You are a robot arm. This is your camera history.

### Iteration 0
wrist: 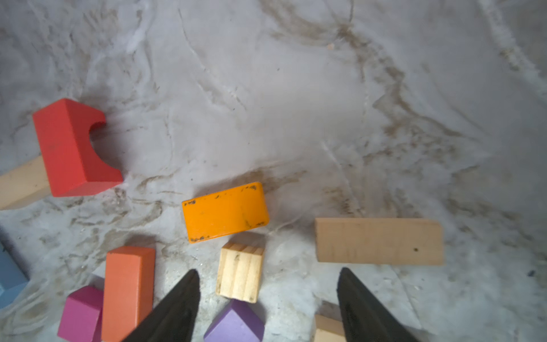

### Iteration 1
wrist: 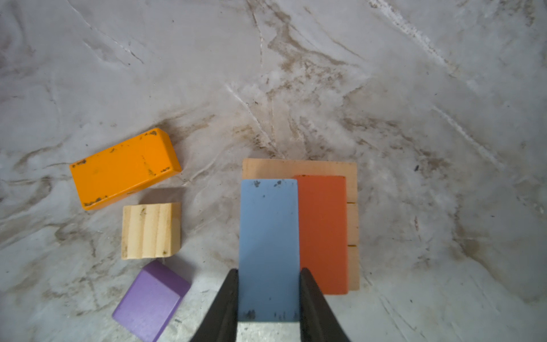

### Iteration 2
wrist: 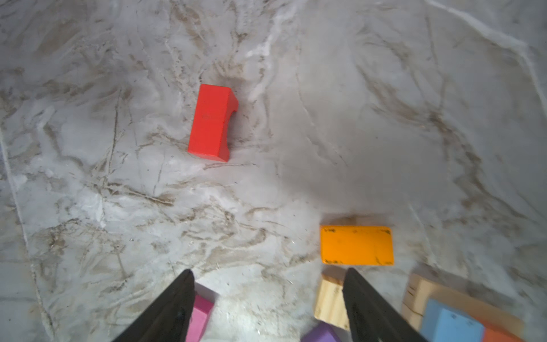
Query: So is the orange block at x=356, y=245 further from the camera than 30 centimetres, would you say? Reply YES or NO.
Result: NO
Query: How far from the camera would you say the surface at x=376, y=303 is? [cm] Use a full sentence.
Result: The distance between the lens and the surface at x=376, y=303 is 7.0 centimetres.
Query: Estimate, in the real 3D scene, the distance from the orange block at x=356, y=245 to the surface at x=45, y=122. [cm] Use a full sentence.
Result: The straight-line distance between the orange block at x=356, y=245 and the surface at x=45, y=122 is 35.7 centimetres.
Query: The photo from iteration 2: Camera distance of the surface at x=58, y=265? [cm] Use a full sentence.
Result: The camera depth at the surface at x=58, y=265 is 20.3 centimetres.
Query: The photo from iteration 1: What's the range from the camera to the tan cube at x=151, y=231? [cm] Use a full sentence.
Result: Looking through the camera, the tan cube at x=151, y=231 is about 11.6 centimetres away.
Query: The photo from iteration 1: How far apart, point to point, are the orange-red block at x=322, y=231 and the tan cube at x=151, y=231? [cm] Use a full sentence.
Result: From the orange-red block at x=322, y=231 to the tan cube at x=151, y=231 it is 10.1 centimetres.
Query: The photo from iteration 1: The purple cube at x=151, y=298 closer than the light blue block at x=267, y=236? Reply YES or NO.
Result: NO
